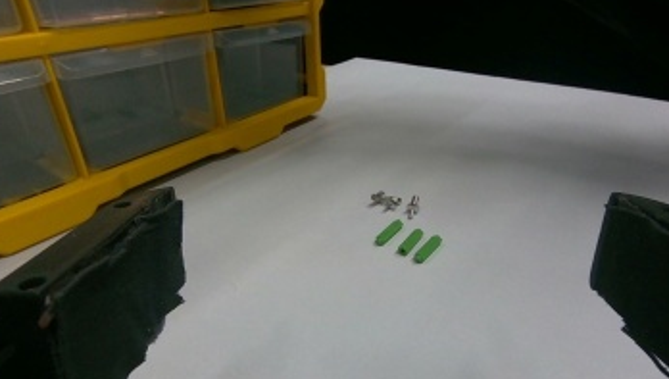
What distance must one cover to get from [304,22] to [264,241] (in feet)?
0.809

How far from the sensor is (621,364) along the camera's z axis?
179mm

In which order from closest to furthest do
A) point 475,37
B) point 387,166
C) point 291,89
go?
point 387,166 → point 291,89 → point 475,37

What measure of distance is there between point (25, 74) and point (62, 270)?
9.32 inches

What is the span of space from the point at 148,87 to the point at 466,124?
31.0cm

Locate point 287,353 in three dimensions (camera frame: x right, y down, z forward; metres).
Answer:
(-0.021, 0.073, 0.187)

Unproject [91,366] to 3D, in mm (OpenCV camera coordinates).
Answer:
(-36, 27, 63)

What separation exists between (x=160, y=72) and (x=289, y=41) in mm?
138

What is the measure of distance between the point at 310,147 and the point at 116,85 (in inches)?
6.66

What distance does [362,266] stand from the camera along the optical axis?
24.1cm

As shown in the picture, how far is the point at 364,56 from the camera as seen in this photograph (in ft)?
2.489

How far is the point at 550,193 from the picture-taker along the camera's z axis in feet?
1.025

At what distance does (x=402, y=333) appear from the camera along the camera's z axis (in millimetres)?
196

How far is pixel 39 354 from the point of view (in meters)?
0.057

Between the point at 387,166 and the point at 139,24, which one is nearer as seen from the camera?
the point at 139,24

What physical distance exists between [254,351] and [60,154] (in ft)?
0.625

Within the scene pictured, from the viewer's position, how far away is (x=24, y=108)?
250 mm

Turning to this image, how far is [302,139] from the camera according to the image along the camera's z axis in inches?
16.23

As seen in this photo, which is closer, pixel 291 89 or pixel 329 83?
pixel 291 89

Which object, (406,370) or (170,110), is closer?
(406,370)

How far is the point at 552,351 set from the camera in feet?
0.609

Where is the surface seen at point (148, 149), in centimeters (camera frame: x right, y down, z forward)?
(-14.2, -3.1, 32.3)

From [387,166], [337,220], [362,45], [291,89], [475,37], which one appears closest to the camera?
[337,220]
